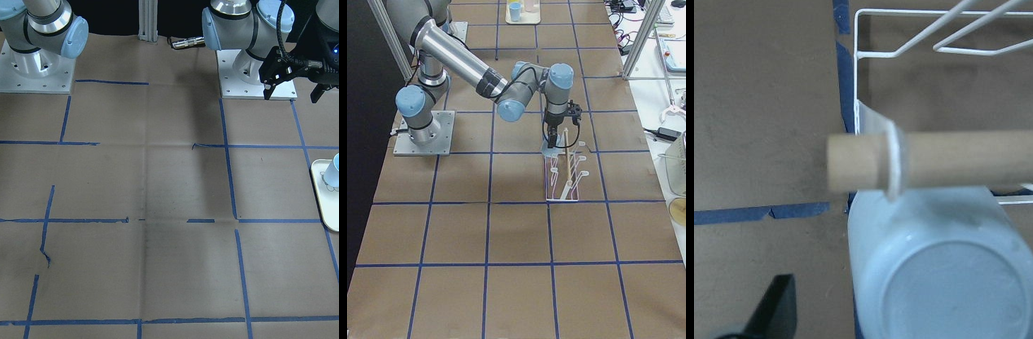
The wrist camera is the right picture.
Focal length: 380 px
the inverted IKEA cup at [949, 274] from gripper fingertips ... 6.2 centimeters
